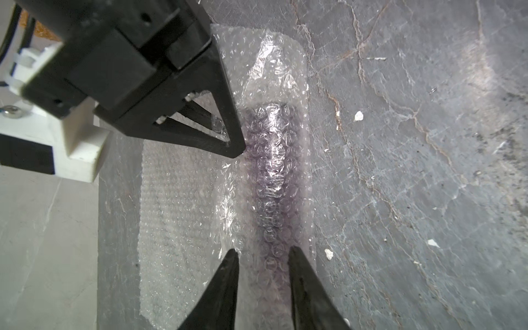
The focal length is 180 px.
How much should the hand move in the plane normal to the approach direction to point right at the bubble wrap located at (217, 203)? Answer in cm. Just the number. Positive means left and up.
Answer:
+5.7, -6.2
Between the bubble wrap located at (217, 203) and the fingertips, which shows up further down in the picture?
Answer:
the fingertips
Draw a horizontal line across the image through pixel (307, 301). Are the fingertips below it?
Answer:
no
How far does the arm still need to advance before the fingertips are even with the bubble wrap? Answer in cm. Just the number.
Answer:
11.9
